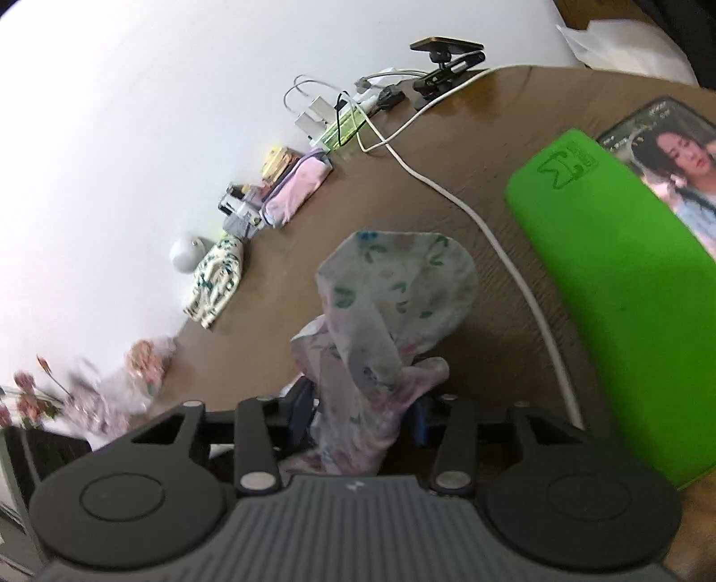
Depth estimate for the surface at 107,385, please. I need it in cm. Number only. 62.5
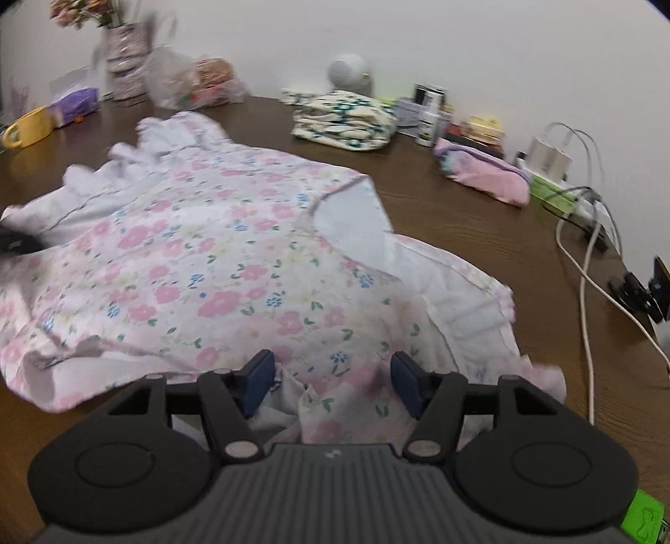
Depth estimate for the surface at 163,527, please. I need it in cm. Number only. 3.2
